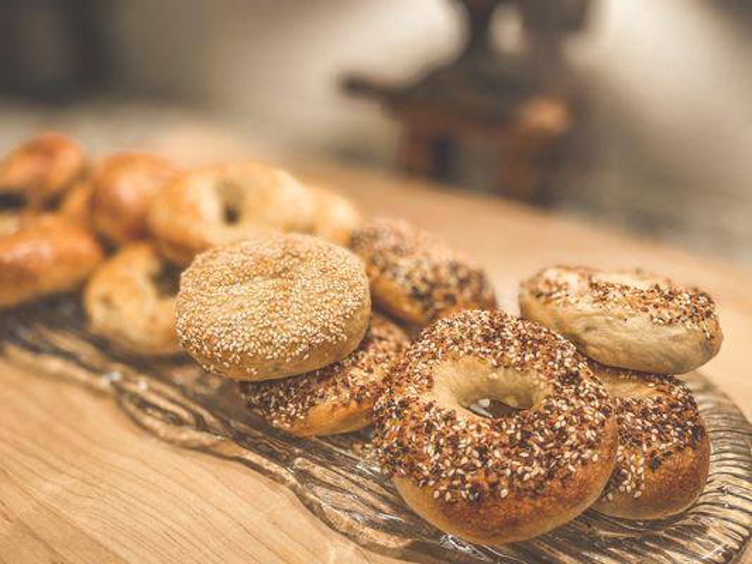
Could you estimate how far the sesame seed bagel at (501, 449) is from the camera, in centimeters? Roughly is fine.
~44 cm
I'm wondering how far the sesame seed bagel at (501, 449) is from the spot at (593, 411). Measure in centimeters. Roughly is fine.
~4 cm
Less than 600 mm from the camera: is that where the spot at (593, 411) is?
yes
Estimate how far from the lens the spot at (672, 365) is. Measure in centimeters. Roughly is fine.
~48 cm
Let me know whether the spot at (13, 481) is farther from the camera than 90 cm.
no
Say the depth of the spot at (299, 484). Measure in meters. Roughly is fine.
~0.49 m
